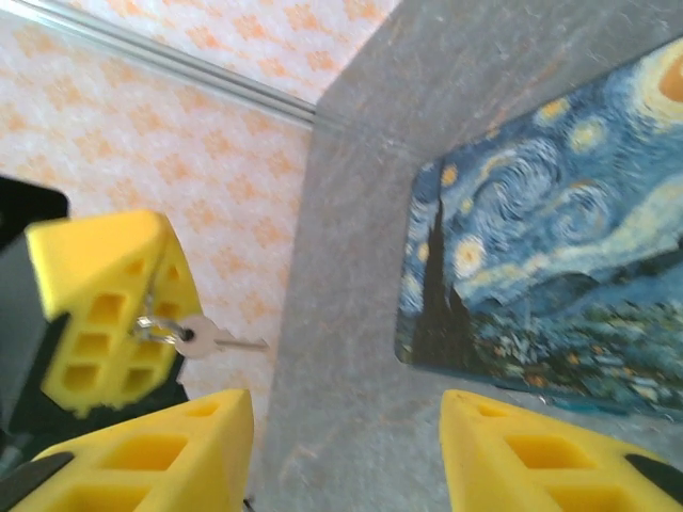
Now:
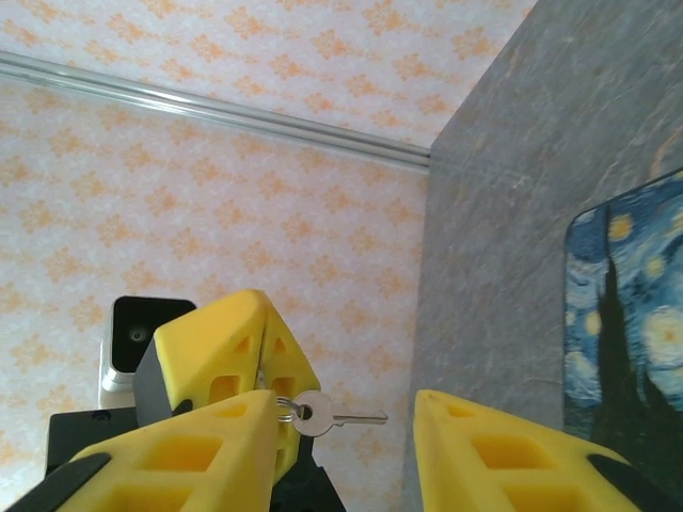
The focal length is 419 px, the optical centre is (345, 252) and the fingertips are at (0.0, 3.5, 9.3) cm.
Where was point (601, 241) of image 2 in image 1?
[435, 186]
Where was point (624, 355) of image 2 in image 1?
[440, 273]
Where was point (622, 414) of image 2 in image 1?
[434, 317]
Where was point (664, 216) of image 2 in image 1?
[476, 166]
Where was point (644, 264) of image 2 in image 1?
[461, 203]
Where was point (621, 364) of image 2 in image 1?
[437, 280]
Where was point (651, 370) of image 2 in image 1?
[455, 282]
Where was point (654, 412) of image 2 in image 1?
[453, 312]
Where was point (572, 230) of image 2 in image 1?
[417, 177]
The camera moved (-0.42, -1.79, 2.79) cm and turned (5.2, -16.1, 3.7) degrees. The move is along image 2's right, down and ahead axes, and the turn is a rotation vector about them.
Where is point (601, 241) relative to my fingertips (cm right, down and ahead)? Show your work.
Same point in image 1: (435, 186)
Lens distortion: small
With the camera's turn undone = (435, 186) rotated by (-5.2, 16.1, -3.7) degrees = (564, 210)
Parallax in x = 564 − 601 = -37 px
Pixels from centre = 564 − 345 = 219 px
Depth = (focal length × move right − pixels from centre × move ahead) / parallax = (419 × (-0.42) − 219 × 2.79) / (-37) = (-175.98 − 611.01) / (-37) = -786.99 / (-37) = 21.3 cm
Right of the camera = (x − centre x) × depth / focal length = (601 − 345) × 21.3 / 419 = 13.0 cm
Down from the camera = (y − centre y) × depth / focal length = (241 − 252) × 21.3 / 419 = -0.6 cm
Offset = (right, down, depth) − fingertips = (13.0, -0.6, 21.3) − (0.0, 3.5, 9.3) = (13.0, -4.1, 12.0) cm
Between the fingers? no
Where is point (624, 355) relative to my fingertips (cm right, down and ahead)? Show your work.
Same point in image 1: (440, 273)
Lens distortion: small
With the camera's turn undone = (440, 273) rotated by (-5.2, 16.1, -3.7) degrees = (580, 305)
Parallax in y = 305 − 355 = -50 px
Pixels from centre = 305 − 252 = 53 px
Depth = (focal length × move down − pixels from centre × move ahead) / parallax = (419 × (-1.79) − 53 × 2.79) / (-50) = (-750.01 − 147.87) / (-50) = -897.88 / (-50) = 18.0 cm
Right of the camera ≈ 12.2 cm
Down from the camera ≈ 4.5 cm
Offset = (right, down, depth) − fingertips = (12.2, 4.5, 18.0) − (0.0, 3.5, 9.3) = (12.2, 1.0, 8.7) cm
Between the fingers? no
